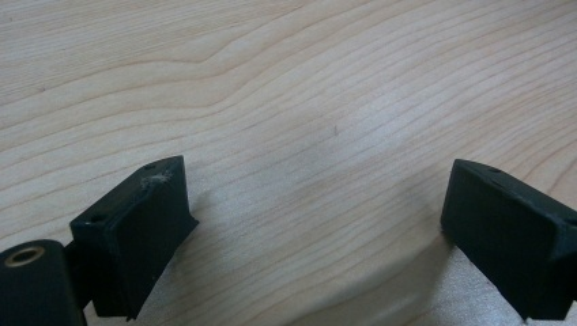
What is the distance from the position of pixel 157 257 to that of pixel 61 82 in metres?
0.102

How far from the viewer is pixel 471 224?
77 millimetres

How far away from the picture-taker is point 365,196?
0.104 metres

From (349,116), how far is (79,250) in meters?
0.097

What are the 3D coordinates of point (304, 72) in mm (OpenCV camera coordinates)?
(7, -40, 129)

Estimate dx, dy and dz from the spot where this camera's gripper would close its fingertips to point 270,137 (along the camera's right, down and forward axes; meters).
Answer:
(-0.017, -0.017, 0.001)

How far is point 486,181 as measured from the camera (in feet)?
0.232

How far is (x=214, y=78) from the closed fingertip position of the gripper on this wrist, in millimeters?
62

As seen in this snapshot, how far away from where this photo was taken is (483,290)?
0.091 m

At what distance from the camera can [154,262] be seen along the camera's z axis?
2.81 inches

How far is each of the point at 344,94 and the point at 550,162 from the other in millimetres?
81

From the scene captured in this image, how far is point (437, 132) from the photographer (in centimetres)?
11.6

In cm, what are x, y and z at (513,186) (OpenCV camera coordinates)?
(5.2, 0.5, 6.7)

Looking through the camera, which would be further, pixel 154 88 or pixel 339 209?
pixel 154 88

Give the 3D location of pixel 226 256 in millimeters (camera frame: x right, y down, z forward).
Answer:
(-20, 30, 95)

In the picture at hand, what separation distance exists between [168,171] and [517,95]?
0.459ft

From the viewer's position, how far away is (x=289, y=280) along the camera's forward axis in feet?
0.303

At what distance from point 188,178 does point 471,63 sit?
0.131 m

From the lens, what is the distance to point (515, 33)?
140mm

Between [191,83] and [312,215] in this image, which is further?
[191,83]

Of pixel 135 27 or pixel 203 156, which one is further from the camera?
pixel 135 27

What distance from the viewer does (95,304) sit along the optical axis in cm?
6.3

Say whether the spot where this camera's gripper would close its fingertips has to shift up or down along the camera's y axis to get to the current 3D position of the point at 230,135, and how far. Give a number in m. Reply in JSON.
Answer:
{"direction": "up", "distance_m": 0.018}

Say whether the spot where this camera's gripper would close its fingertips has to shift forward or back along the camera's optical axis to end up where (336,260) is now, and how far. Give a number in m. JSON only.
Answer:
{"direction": "back", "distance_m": 0.019}

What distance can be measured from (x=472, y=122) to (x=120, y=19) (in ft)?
0.546
